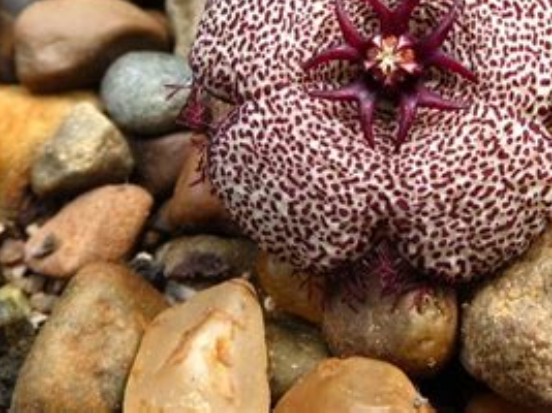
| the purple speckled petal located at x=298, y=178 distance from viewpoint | 17.0 cm |
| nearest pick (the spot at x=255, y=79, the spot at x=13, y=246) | the spot at x=255, y=79 |
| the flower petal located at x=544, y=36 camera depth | 17.4 cm |
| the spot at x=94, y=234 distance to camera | 19.4 cm |
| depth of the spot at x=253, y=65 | 17.4 cm |
